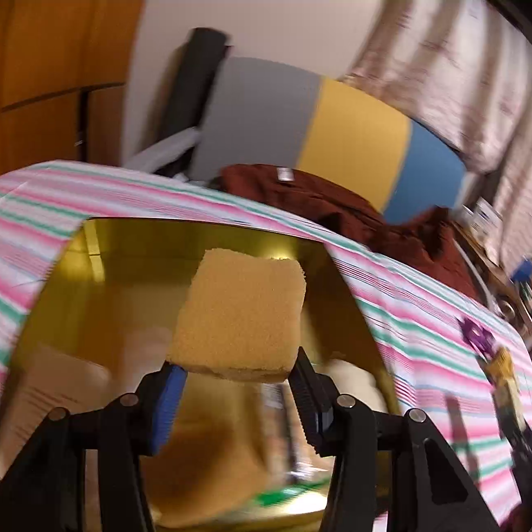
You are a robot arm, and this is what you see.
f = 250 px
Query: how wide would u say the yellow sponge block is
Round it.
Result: roughly 5 cm
